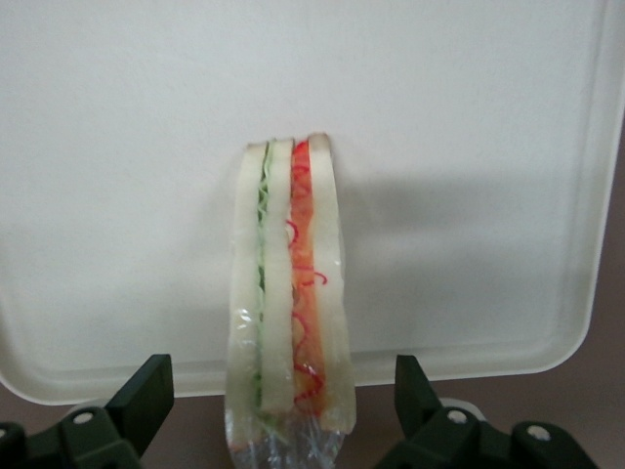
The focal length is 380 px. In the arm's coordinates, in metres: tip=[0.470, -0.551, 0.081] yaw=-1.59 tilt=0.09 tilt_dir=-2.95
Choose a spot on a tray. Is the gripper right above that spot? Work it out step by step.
Tray: pixel (470, 116)
Going straight down, the gripper lands at: (287, 360)
Error right in the picture ≈ 0.103 m
Error up in the picture ≈ 0.105 m
Picture right, in the arm's axes = (cos(yaw), sin(yaw)) = (cos(-1.59), sin(-1.59)) = (-0.019, -1.000)
Picture up, in the arm's axes = (-sin(yaw), cos(yaw)) = (1.000, -0.019)
Move = error right × picture right + error up × picture up = 0.103 × (-0.019, -1.000) + 0.105 × (1.000, -0.019) = (0.103, -0.105) m
Target = tip + move = (0.470, -0.551) + (0.103, -0.105) = (0.573, -0.656) m
Distance to move = √(0.103² + (-0.105)²) = 0.147 m
Lined up (within 0.02 m)? 0.147 ≥ 0.02, so no
